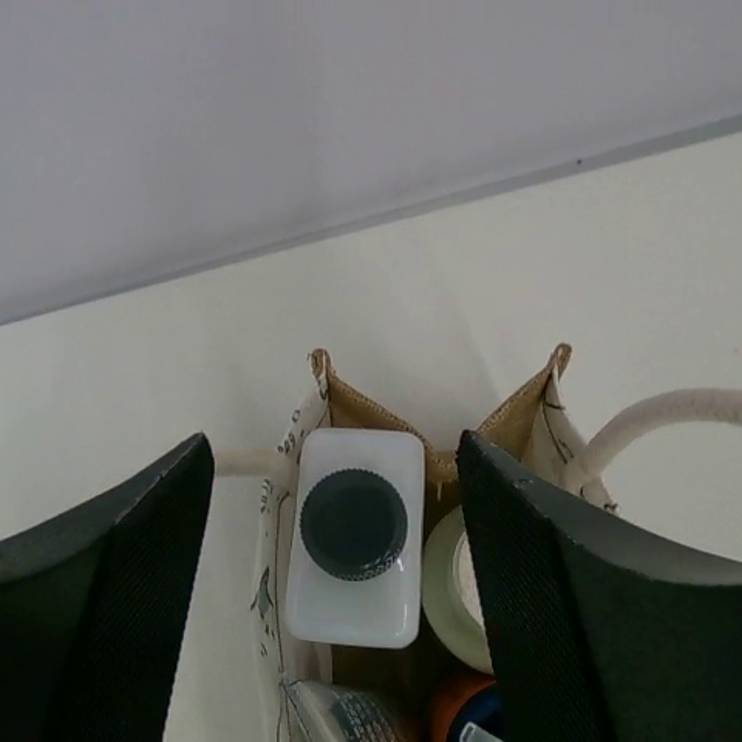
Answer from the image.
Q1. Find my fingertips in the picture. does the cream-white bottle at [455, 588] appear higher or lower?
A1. The cream-white bottle at [455, 588] is lower in the picture.

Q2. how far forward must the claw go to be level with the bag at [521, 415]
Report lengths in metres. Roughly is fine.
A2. Roughly 0.06 m ahead of the tips.

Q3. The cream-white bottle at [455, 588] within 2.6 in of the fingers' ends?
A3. No

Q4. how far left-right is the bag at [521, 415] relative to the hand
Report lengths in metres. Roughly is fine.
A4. From here, 0.08 m right.

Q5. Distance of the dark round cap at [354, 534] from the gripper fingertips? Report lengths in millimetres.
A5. About 54 mm straight-line.

